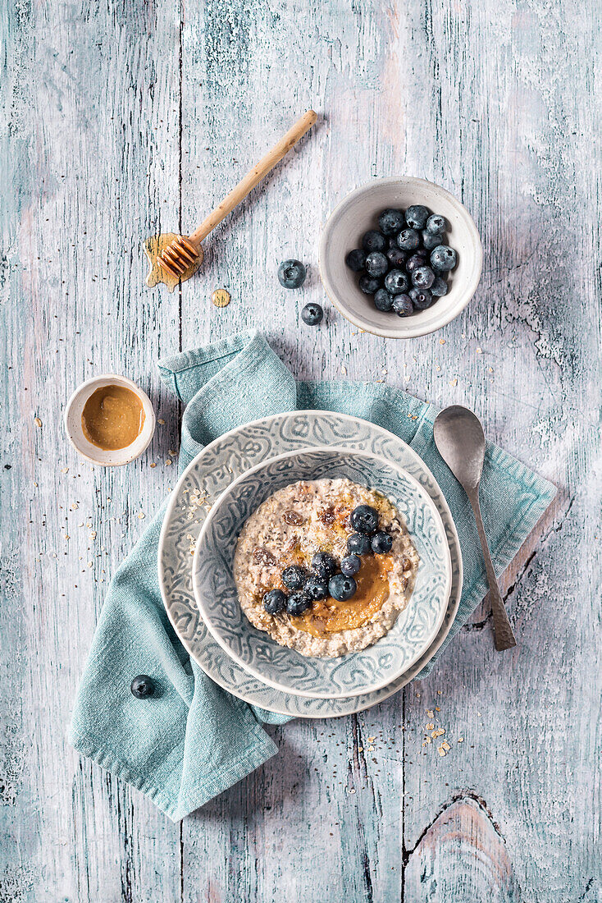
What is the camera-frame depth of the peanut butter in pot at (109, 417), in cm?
90.4
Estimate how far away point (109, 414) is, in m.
0.896
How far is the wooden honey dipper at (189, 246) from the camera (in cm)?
90.6
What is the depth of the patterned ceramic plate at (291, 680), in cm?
86.4
